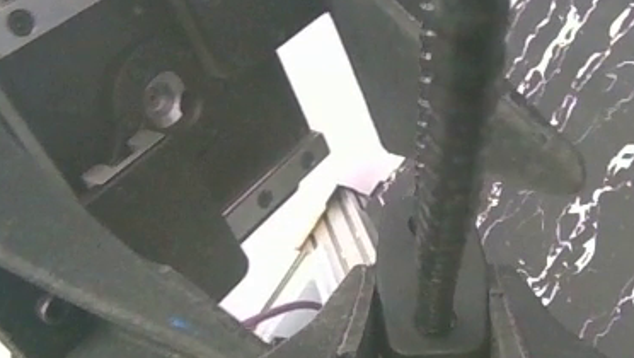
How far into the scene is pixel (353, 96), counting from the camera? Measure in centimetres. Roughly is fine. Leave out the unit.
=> 79
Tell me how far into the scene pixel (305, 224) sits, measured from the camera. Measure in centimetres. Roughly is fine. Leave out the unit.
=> 88
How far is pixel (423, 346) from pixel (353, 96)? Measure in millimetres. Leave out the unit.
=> 692
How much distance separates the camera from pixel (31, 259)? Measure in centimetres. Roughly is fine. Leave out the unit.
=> 15
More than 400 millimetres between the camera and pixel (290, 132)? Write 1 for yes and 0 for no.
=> 0
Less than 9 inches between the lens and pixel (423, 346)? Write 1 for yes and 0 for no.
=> 1
